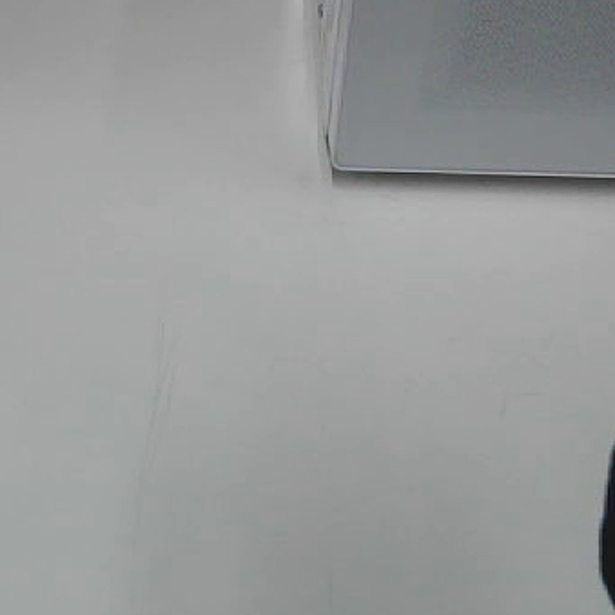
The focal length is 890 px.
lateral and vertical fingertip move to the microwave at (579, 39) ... Right: 175 mm / up: 32 mm.
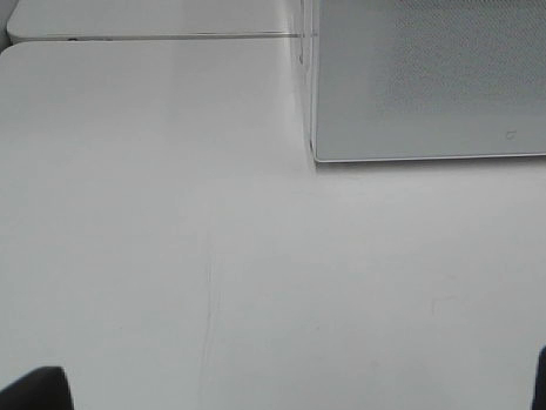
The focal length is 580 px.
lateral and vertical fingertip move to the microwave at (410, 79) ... Right: 89 mm / up: 39 mm.
